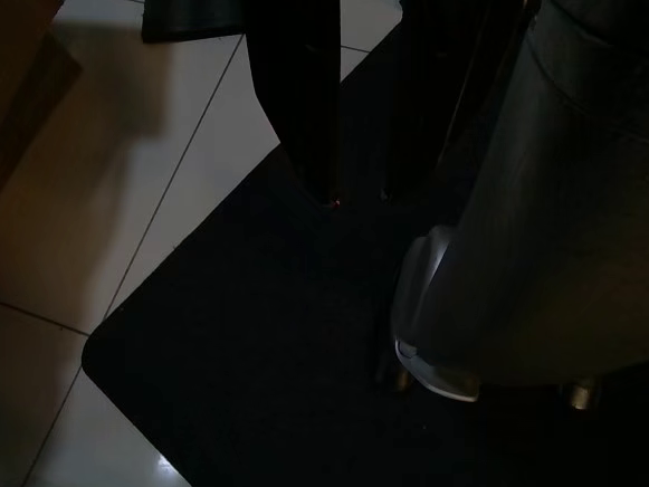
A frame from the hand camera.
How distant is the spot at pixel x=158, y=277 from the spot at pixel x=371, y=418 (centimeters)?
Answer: It comes to 34.5 cm.
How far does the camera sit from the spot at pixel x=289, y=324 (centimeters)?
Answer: It's about 58.4 cm away.
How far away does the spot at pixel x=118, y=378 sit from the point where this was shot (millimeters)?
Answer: That's 570 mm.
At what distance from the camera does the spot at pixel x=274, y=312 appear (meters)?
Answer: Its depth is about 0.591 m.
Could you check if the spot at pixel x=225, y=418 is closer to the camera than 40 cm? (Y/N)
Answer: N
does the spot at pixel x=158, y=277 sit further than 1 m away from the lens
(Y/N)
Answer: N
